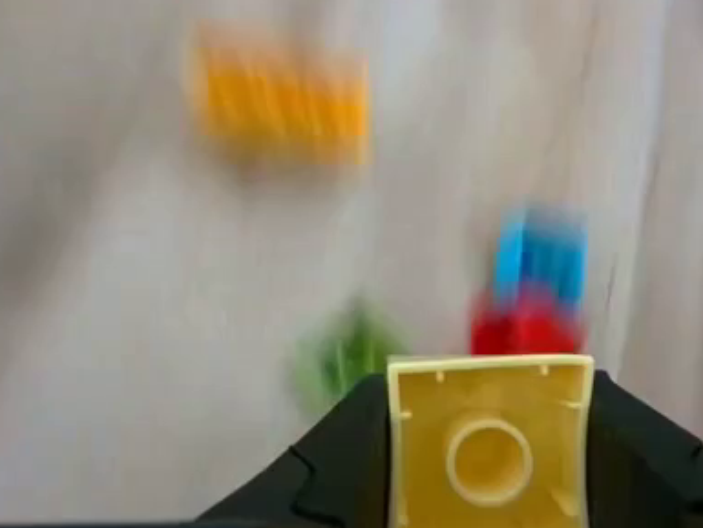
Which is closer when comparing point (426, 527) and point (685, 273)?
point (426, 527)

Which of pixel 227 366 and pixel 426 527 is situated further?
pixel 227 366

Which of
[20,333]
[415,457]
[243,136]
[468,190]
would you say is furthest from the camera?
[468,190]

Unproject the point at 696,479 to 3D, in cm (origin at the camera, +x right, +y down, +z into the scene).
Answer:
(3.9, 2.4, 6.1)

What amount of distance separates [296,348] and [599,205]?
6.40 inches

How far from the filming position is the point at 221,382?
209 millimetres

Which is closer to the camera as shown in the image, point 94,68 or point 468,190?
point 94,68

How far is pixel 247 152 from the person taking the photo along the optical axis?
23.6 centimetres

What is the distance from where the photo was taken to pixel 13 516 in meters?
0.18

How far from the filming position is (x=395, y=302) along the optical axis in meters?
0.23

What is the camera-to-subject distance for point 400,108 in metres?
0.26

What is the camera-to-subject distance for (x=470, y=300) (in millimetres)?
243

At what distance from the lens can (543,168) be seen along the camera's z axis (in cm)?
27.4

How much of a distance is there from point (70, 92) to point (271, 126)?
0.238 ft

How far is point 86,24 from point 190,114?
0.160 feet

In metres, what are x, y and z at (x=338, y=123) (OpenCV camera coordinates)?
(-0.004, -0.052, 0.226)

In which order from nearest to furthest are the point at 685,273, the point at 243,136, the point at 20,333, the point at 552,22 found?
the point at 20,333
the point at 243,136
the point at 685,273
the point at 552,22

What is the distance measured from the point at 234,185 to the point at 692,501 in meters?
0.20

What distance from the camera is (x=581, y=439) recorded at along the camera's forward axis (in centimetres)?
8.2

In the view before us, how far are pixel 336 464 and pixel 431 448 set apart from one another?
0.02 meters

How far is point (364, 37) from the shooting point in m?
0.27

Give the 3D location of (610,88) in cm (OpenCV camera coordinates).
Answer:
(13.6, -9.2, 30.2)

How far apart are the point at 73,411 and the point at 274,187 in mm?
104
